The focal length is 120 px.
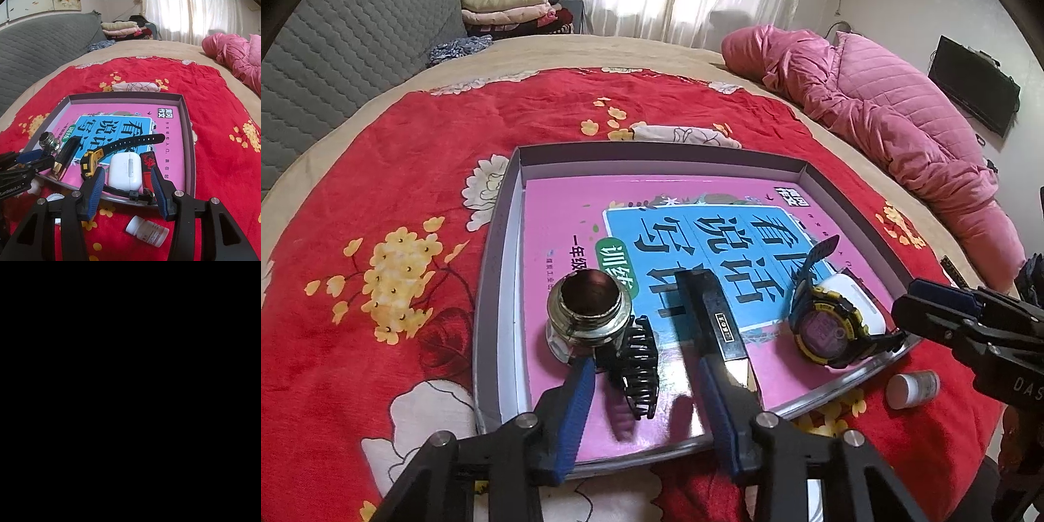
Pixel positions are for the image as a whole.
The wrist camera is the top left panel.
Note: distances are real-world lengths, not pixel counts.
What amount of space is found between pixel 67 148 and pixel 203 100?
1.093 ft

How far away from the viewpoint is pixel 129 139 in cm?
19.1

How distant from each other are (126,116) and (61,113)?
0.587 ft

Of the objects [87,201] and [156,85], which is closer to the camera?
[87,201]

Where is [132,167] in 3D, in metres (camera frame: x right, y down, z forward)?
(0.003, 0.047, 0.153)

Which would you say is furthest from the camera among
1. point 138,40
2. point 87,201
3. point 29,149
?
point 138,40

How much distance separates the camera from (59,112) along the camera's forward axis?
288mm

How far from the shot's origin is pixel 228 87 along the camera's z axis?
1.164 ft

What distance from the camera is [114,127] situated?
238 millimetres

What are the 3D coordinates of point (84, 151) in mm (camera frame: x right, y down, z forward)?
(-80, 36, 205)

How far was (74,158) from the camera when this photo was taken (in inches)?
7.70

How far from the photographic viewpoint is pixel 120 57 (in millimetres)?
591

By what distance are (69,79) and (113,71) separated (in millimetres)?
219

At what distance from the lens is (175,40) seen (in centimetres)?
196.2

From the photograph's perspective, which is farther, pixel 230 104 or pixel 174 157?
pixel 230 104

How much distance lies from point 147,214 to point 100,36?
1.825 meters

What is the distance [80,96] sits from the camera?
1.015ft
